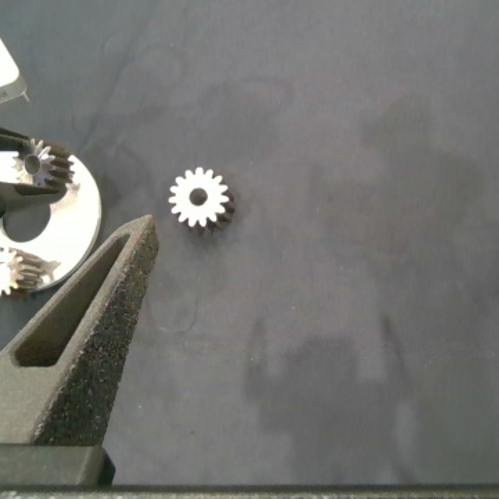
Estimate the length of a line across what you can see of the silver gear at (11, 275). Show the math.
True span ≈ 3.8 cm
Endpoints: (11, 248), (11, 294)
Span in pixels = 294 - 248 = 46 px
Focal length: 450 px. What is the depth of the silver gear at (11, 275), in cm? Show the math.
Depth = focal length × true span / span in pixels = 450 × 3.8 / 46 = 37.2 cm
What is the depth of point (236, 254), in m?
0.392
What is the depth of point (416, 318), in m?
0.374
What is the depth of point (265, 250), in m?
0.391
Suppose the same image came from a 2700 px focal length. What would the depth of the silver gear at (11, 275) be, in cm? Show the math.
Depth = focal length × true span / span in pixels = 2700 × 3.8 / 46 = 223.0 cm
